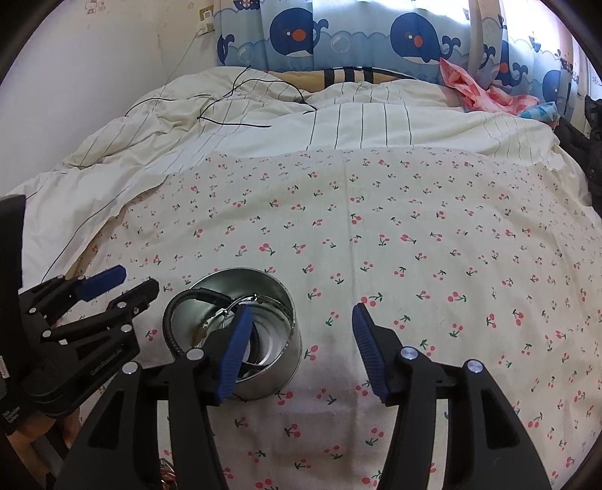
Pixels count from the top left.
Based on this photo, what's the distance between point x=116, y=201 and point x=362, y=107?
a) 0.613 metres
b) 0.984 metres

a)

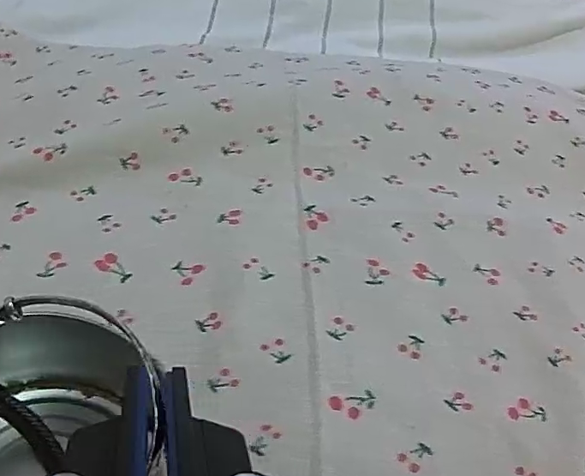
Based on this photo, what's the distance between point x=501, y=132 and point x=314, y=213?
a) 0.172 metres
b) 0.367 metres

a)

